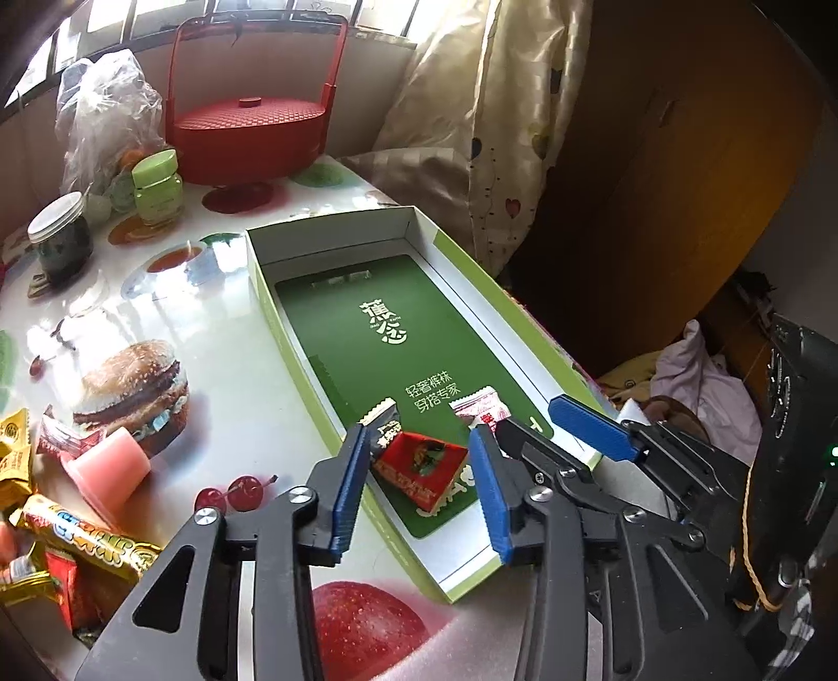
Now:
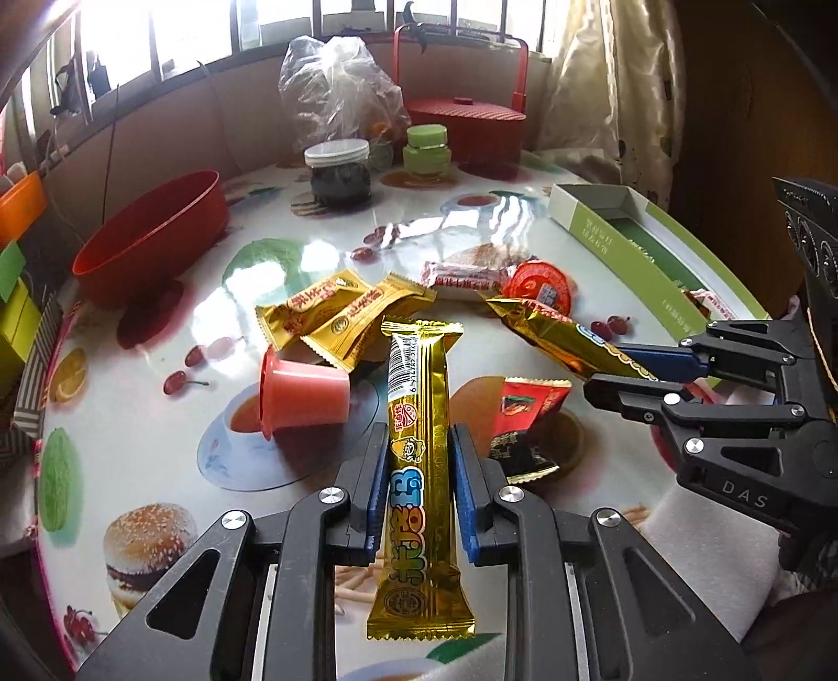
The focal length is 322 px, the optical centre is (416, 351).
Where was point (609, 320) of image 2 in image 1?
[232, 485]
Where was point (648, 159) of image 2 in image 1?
[511, 161]
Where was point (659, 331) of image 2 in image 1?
hidden
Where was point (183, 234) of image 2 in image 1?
out of view
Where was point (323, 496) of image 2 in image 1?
on the gripper
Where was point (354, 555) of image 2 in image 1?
on the gripper
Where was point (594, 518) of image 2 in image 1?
on the gripper
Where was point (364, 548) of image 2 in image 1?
on the gripper
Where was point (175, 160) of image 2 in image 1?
out of view
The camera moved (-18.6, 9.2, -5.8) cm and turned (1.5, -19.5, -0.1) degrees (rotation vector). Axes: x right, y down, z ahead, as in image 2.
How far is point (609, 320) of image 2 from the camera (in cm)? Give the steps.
Same point in image 1: (232, 485)
Lens distortion: too large to triangulate
Estimated depth: about 20.9 cm
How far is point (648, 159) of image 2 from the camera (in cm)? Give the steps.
Same point in image 1: (511, 161)
Lens distortion: too large to triangulate
Estimated depth: about 49.8 cm
